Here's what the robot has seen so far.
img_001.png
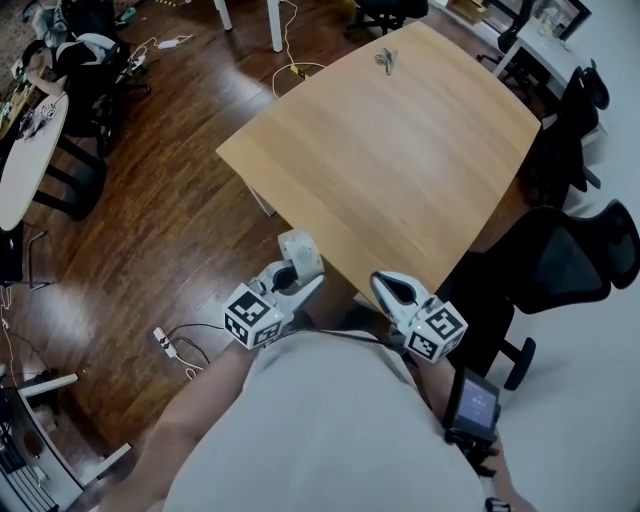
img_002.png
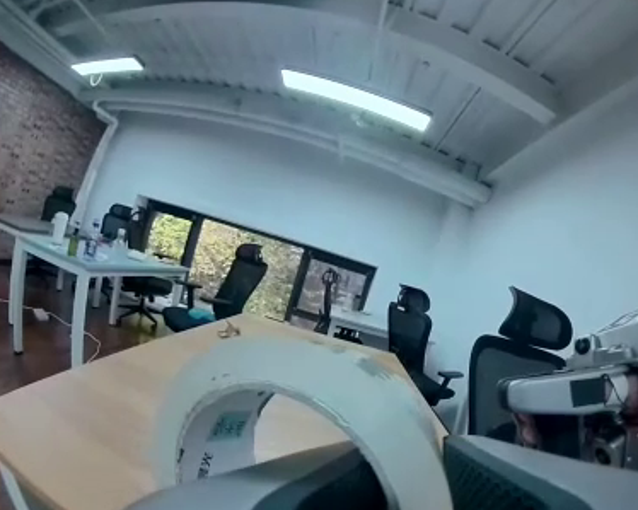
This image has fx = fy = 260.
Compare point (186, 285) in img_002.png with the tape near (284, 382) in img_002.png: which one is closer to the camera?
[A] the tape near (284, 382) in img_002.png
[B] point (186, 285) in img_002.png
A
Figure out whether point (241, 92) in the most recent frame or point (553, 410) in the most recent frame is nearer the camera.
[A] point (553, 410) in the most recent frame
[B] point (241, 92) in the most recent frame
A
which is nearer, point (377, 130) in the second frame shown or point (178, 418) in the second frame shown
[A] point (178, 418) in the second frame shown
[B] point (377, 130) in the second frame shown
A
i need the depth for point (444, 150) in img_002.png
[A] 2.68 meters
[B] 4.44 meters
A
